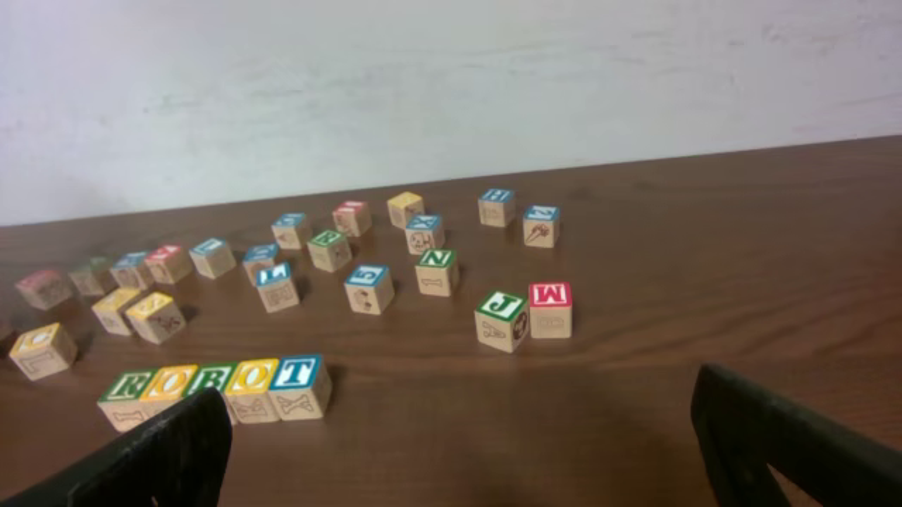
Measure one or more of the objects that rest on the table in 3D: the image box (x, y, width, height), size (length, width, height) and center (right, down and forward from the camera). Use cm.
- wooden letter block: [268, 355, 65, 66], [3.1, 3.0, 3.1], [-9.9, 9.3, 30.9] cm
- wooden letter block: [475, 292, 54, 60], [3.0, 2.9, 3.1], [3.9, 5.3, 34.0] cm

